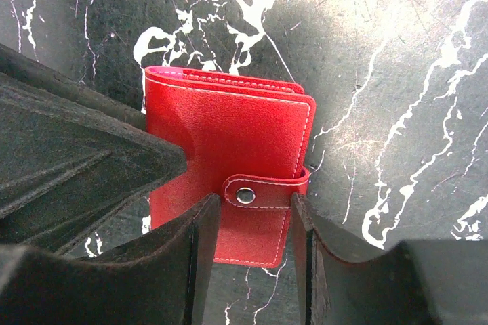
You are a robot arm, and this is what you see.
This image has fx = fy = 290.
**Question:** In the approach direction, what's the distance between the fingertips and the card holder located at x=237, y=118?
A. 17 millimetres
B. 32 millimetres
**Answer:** A.

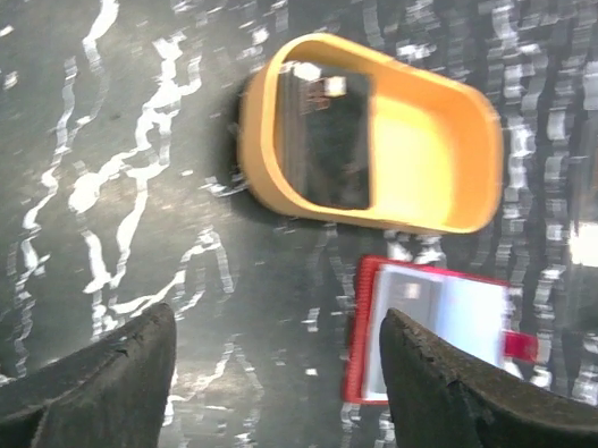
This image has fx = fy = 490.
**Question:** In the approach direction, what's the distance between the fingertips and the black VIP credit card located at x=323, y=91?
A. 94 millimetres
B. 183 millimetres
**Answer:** B.

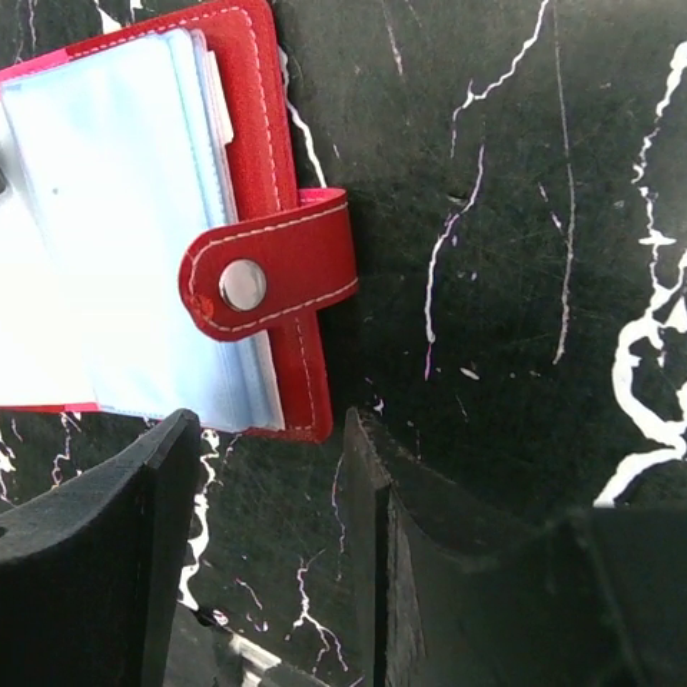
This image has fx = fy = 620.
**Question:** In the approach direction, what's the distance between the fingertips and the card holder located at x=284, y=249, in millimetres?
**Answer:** 9 millimetres

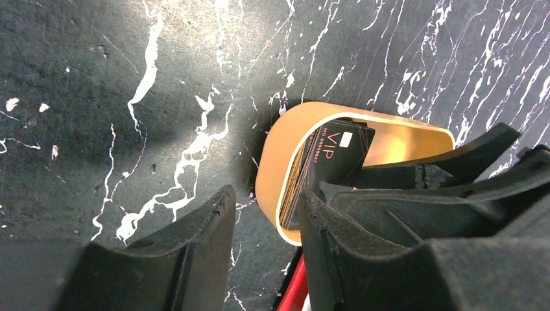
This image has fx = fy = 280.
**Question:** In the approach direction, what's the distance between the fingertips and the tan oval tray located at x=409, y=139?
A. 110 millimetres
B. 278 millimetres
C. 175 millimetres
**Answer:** A.

